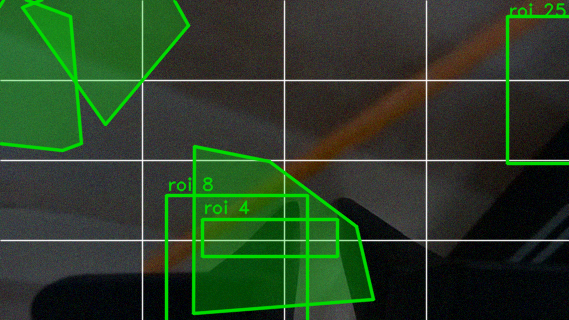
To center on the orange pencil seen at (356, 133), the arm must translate right.
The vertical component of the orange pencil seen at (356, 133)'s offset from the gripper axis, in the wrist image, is 0.030 meters up.
